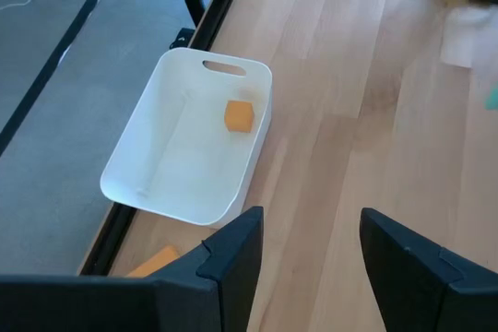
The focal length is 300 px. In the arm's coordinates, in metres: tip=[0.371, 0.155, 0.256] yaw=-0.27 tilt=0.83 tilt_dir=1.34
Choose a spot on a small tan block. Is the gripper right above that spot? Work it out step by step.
Small tan block: pixel (239, 116)
Going straight down, the gripper lands at: (307, 291)
Offset right in the image ≈ -0.082 m
Offset up in the image ≈ 0.209 m
Image right, in the arm's axes = (cos(yaw), sin(yaw)) = (cos(-0.27), sin(-0.27)) = (0.964, -0.267)
Image up, in the arm's axes = (-sin(yaw), cos(yaw)) = (0.267, 0.964)
Move = offset right × image right + offset up × image up = -0.082 × (0.964, -0.267) + 0.209 × (0.267, 0.964) = (-0.023, 0.223) m
New position = tip + move = (0.371, 0.155) + (-0.023, 0.223) = (0.348, 0.378) m
Distance to move = √((-0.023)² + 0.223²) = 0.224 m
Lined up (within 0.02 m)? 0.224 ≥ 0.02, so no
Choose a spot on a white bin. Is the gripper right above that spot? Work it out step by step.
White bin: pixel (179, 170)
Going straight down, the gripper lands at: (307, 291)
Offset right in the image ≈ -0.165 m
Offset up in the image ≈ 0.150 m
Image right, in the arm's axes = (cos(yaw), sin(yaw)) = (cos(-0.27), sin(-0.27)) = (0.964, -0.267)
Image up, in the arm's axes = (-sin(yaw), cos(yaw)) = (0.267, 0.964)
Move = offset right × image right + offset up × image up = -0.165 × (0.964, -0.267) + 0.150 × (0.267, 0.964) = (-0.119, 0.189) m
New position = tip + move = (0.371, 0.155) + (-0.119, 0.189) = (0.252, 0.344) m
Distance to move = √((-0.119)² + 0.189²) = 0.223 m
Lined up (within 0.02 m)? 0.223 ≥ 0.02, so no
